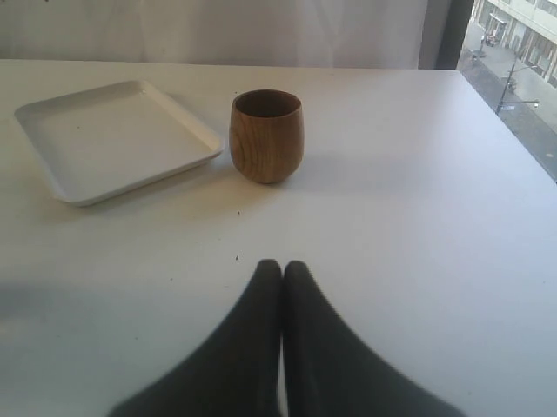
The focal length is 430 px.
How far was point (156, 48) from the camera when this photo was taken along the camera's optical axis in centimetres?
74.3

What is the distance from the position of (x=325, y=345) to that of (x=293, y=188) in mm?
385

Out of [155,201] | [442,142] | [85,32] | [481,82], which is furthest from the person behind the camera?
[481,82]

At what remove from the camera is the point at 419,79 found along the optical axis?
0.716 m

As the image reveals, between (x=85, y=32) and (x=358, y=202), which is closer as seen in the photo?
(x=358, y=202)

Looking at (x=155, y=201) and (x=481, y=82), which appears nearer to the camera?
(x=155, y=201)

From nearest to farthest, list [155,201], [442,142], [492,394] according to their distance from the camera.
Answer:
[492,394] → [155,201] → [442,142]

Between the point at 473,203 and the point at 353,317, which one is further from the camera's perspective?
the point at 473,203

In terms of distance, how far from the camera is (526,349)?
0.308 metres

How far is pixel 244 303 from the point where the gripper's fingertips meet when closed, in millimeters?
32

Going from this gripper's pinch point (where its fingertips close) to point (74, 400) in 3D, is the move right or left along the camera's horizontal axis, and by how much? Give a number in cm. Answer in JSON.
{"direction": "left", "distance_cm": 12.8}

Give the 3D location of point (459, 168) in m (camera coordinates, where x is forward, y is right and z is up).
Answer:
(0.500, 0.211, 0.025)

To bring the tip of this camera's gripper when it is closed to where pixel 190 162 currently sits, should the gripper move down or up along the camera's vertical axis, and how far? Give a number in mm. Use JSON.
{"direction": "up", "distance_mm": 65}

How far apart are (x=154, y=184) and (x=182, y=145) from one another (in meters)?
0.080

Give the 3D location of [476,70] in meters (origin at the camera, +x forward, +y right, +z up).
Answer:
(0.882, 0.406, 0.245)

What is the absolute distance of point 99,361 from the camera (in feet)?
0.953

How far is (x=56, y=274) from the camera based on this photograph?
0.354 meters

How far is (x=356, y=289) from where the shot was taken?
0.348 m

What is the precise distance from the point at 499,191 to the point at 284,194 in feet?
0.761

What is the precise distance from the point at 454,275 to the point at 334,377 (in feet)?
1.093

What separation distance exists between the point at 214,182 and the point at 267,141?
0.083 metres

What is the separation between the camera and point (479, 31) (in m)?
0.838

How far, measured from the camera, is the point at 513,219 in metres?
0.429

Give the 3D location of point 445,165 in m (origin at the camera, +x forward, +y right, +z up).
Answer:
(0.506, 0.197, 0.030)

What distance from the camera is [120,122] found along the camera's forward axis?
1.855ft

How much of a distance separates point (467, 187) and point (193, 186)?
0.977 feet

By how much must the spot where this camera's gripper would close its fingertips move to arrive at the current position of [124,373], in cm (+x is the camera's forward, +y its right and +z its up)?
(16.4, -10.2, -8.7)
